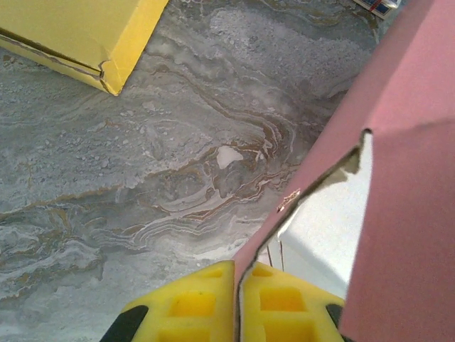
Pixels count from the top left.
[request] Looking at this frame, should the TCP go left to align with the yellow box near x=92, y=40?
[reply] Yes.
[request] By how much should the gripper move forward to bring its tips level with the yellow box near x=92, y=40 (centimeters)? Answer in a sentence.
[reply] Depth-wise, along the approach, the yellow box near x=92, y=40 lies in front of the fingers by 14.1 cm.
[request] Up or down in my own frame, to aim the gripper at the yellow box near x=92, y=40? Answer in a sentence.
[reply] In the end effector's frame, the vertical direction toward the yellow box near x=92, y=40 is up.
